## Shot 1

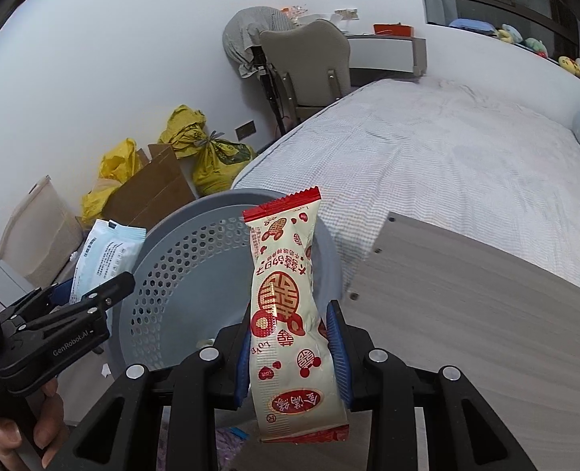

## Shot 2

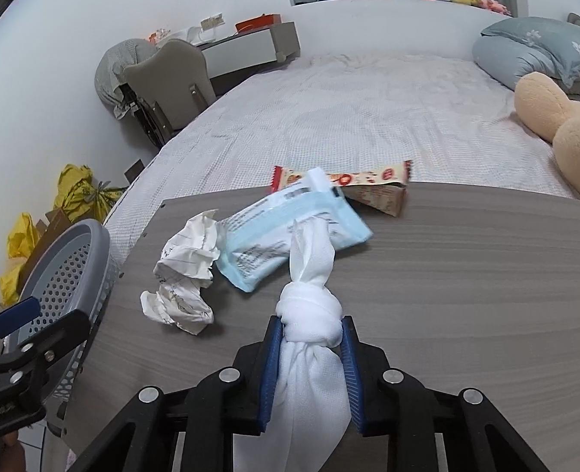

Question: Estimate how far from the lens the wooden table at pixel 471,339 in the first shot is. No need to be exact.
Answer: About 0.15 m

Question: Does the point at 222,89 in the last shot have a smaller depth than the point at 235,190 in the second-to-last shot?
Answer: No

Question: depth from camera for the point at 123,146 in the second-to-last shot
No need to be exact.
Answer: About 0.73 m

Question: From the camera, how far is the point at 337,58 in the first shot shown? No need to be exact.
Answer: About 0.89 m

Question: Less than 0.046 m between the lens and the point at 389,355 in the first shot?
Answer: No

